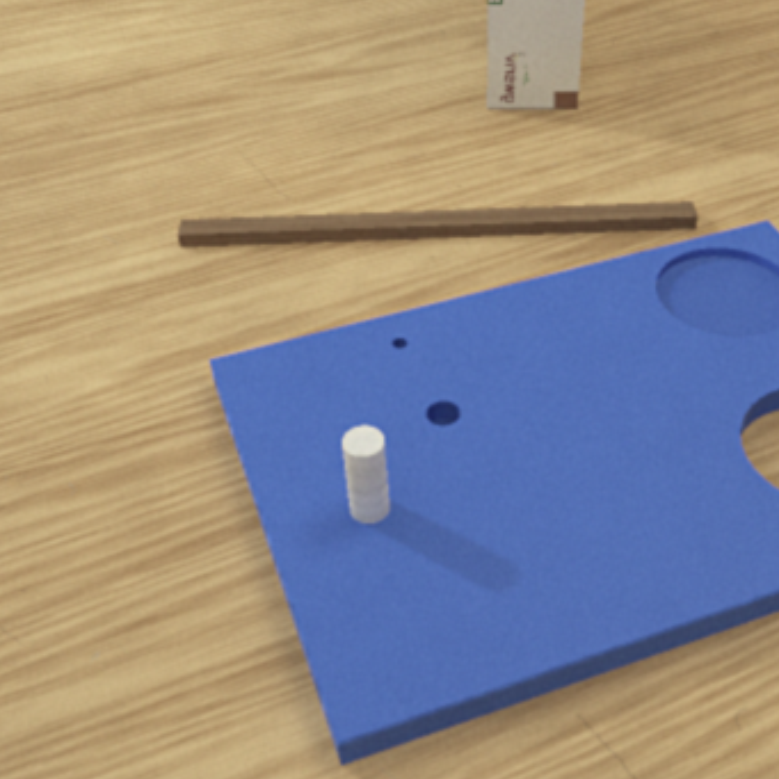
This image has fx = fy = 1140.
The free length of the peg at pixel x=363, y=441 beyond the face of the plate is 22 mm.
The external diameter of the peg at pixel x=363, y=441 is 9 mm.
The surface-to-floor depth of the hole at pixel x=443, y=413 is 6 mm.
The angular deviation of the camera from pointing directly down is 47°.
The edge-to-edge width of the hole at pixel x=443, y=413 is 9 mm.
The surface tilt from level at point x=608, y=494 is 0°.
